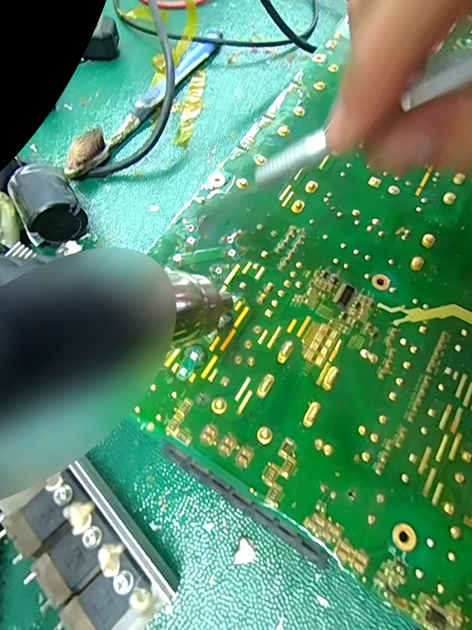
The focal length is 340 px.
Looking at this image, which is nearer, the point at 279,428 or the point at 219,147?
the point at 279,428

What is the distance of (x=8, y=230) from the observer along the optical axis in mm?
173

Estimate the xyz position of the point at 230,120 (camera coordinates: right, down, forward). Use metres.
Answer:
(-0.004, -0.138, 0.243)

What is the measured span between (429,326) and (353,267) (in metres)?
0.039

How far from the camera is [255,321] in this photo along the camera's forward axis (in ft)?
0.465

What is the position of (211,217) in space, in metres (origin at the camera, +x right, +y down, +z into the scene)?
(-0.012, -0.046, 0.162)

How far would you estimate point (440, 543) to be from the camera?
0.364ft

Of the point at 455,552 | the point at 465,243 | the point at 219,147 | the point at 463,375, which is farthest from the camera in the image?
the point at 219,147

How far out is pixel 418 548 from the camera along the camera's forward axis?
0.111m

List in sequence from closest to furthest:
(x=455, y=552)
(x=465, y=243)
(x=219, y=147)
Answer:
(x=455, y=552), (x=465, y=243), (x=219, y=147)

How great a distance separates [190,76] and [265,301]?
213 mm

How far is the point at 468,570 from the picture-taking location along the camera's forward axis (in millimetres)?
108

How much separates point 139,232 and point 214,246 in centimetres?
6.7

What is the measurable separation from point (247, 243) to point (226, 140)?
11.7cm

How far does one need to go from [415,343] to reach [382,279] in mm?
30

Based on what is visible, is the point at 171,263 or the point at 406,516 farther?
the point at 171,263

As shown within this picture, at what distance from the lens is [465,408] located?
12.7cm

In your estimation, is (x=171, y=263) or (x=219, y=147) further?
(x=219, y=147)

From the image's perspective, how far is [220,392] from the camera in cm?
13.1

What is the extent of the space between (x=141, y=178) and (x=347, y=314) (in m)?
0.157

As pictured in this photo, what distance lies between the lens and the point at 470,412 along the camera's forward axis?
0.415 feet

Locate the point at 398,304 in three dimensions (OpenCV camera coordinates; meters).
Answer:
(0.068, -0.005, 0.143)

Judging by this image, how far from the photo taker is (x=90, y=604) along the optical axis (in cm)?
11.7
